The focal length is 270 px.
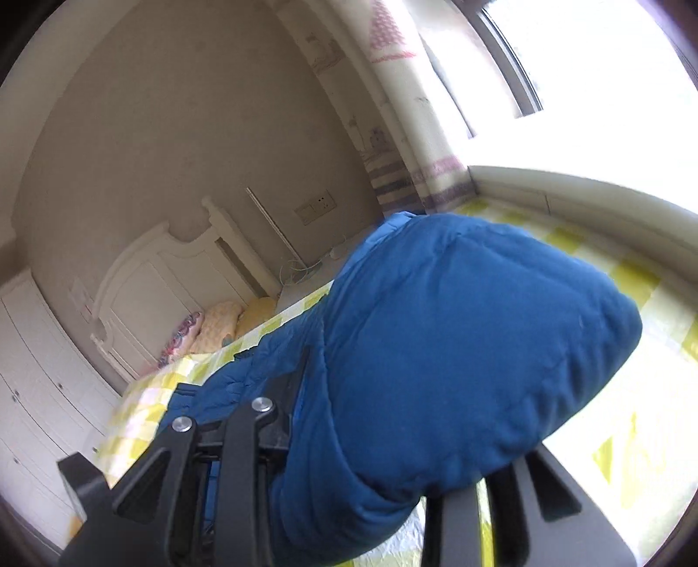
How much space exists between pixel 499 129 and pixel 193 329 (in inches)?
53.95

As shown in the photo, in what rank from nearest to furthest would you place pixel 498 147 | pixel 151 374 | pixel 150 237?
pixel 498 147
pixel 151 374
pixel 150 237

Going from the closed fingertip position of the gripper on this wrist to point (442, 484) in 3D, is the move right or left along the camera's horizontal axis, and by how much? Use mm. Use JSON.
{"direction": "right", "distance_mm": 20}

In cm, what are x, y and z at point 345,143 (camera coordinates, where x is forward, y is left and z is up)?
(107.0, 1.1, 63.4)

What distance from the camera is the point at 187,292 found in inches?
48.95

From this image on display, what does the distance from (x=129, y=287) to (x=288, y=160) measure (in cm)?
115.4

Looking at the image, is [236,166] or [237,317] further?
[237,317]

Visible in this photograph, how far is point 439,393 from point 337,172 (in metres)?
1.192

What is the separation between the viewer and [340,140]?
1063mm

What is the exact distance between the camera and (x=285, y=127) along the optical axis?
101.0cm

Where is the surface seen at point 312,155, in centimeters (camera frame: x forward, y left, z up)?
(107.8, 15.9, 58.0)

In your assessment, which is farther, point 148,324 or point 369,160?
point 148,324

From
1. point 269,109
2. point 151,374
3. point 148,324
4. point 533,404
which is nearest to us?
point 533,404

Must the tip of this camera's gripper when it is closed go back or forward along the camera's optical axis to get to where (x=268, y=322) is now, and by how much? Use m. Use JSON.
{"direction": "forward", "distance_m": 0.444}

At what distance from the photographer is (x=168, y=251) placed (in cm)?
114.3

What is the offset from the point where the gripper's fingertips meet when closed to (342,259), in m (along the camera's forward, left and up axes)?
(0.940, 0.025, 0.147)

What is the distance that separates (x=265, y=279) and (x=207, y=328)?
36.5 cm

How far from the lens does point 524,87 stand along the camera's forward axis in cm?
51.3

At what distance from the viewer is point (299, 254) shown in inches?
48.61

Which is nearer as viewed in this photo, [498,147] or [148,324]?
[498,147]

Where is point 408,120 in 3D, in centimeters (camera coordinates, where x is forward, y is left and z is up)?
(43.3, -11.4, 31.6)

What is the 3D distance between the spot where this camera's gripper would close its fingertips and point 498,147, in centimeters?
54.0

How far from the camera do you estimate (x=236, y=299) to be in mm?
1284

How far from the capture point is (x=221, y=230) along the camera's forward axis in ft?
3.685

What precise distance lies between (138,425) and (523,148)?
3.143 ft

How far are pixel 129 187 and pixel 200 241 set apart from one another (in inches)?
22.46

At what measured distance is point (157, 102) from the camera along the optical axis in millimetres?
849
